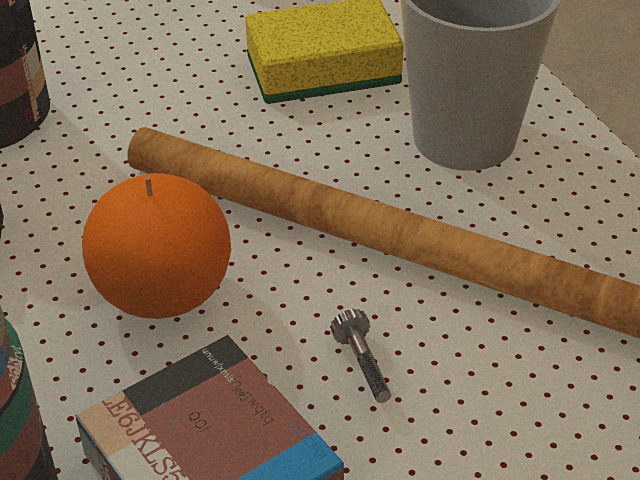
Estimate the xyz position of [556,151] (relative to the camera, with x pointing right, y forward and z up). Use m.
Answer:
(0.139, 0.677, 0.052)

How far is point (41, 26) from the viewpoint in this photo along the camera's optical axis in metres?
0.78

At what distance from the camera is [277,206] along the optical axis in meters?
0.62

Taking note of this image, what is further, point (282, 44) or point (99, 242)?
point (282, 44)

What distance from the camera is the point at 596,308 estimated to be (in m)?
0.56

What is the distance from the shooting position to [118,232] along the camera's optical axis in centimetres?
53.8

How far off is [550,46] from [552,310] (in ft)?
4.59

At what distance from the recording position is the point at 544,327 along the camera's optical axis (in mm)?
575

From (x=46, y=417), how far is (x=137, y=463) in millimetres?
76

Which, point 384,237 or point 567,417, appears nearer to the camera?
point 567,417

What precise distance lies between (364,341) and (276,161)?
159 mm

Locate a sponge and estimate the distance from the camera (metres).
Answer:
[323, 49], 0.700 metres

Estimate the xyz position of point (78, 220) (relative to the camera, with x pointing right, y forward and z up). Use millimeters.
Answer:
(-133, 635, 11)

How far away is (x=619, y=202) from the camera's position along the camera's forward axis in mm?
644

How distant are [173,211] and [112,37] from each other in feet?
0.87

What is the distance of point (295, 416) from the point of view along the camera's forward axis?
498mm

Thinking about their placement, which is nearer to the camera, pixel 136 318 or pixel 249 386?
pixel 249 386

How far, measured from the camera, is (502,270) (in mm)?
576
